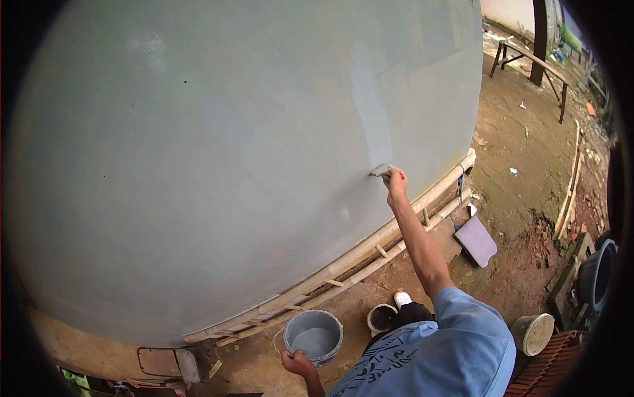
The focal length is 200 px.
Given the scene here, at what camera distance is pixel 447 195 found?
154.1cm

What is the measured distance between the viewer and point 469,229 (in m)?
1.263

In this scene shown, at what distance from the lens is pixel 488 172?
1472 mm

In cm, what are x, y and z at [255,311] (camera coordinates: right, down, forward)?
(-43.8, 85.8, 124.7)

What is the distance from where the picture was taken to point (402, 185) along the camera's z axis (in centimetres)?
55.7

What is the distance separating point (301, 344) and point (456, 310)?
63.5 cm

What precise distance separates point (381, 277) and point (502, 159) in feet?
5.735

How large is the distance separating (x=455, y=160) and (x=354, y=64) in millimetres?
1049

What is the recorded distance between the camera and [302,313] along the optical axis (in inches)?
23.76

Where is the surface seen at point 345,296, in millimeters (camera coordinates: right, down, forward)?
(241, 840, 1502)

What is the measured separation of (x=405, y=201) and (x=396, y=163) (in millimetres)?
310

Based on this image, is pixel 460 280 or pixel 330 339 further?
pixel 460 280

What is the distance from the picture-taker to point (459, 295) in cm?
27.5

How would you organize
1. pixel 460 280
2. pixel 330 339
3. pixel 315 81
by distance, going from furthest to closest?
pixel 460 280, pixel 330 339, pixel 315 81

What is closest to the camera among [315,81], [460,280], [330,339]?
[315,81]

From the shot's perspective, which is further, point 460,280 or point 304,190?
point 460,280

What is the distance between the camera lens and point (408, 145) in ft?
2.456

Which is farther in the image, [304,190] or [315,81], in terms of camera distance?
[304,190]

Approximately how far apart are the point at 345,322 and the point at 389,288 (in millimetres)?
453

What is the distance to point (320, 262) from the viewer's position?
1.171 m

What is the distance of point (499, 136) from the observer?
1.518m

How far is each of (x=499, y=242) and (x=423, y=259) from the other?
5.009 ft

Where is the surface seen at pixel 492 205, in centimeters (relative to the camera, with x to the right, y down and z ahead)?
(163.6, 11.0, 134.9)
